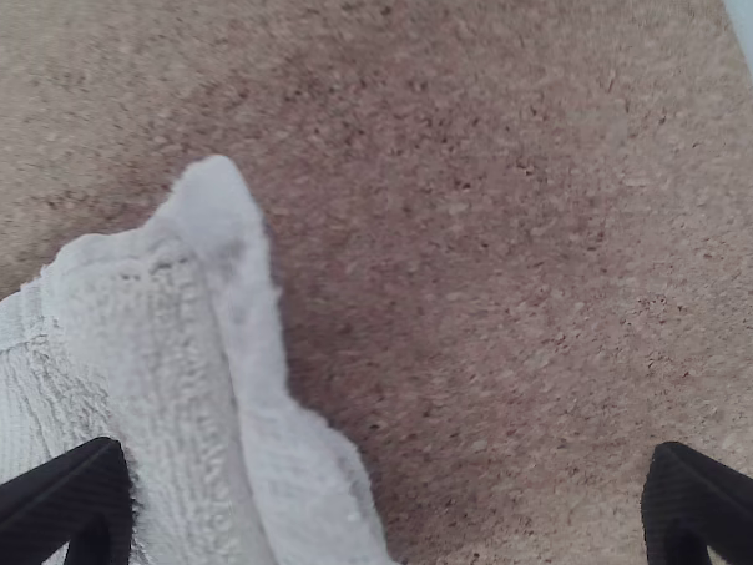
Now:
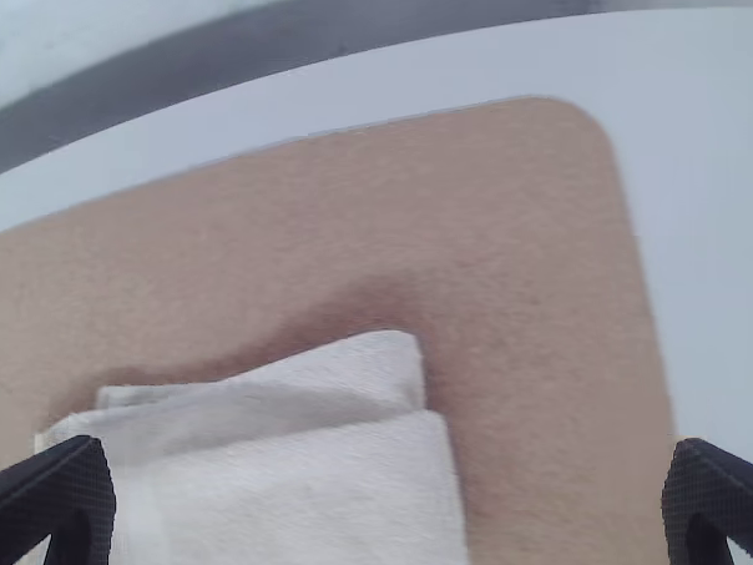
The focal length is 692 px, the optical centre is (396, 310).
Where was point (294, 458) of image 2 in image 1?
out of view
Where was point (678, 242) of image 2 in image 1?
out of view
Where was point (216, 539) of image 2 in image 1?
out of view
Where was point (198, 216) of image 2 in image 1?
out of view
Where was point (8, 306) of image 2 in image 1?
out of view
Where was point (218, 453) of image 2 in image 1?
out of view
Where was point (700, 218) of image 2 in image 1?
out of view
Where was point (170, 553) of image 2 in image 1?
out of view
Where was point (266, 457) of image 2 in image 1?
out of view
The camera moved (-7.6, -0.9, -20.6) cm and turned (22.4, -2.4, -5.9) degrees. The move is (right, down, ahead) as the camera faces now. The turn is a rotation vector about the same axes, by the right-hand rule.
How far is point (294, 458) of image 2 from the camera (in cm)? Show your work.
Match in image 1: out of view, so can't triangulate
Depth by eye ≈ 31.1 cm
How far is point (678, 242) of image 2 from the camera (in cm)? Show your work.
Match in image 1: out of view, so can't triangulate
Depth by eye ≈ 32.1 cm
